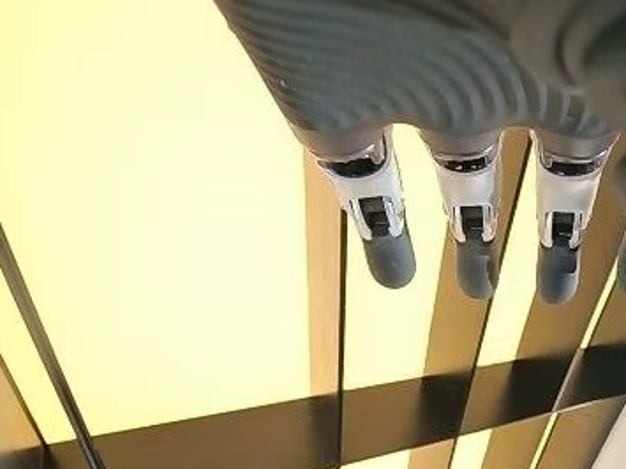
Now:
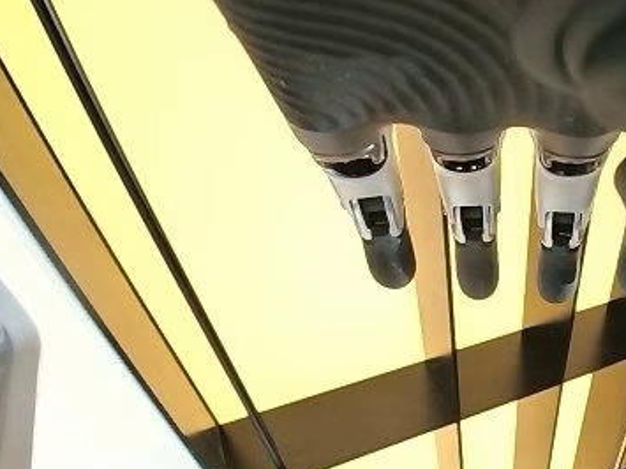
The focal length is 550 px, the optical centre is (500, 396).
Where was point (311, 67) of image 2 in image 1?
on the gripper
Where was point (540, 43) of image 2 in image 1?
on the gripper
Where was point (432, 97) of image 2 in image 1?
on the gripper
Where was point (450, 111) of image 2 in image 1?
on the gripper
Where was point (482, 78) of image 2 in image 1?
on the gripper
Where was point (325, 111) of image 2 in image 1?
on the gripper
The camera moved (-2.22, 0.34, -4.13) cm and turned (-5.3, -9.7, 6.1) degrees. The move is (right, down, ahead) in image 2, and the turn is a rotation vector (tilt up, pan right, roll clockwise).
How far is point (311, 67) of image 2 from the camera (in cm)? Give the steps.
Match in image 1: it moves with the camera, so can't triangulate
Estimated depth ~ 8.0 cm
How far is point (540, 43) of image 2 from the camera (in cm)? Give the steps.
Match in image 1: it moves with the camera, so can't triangulate
Estimated depth ~ 6.6 cm
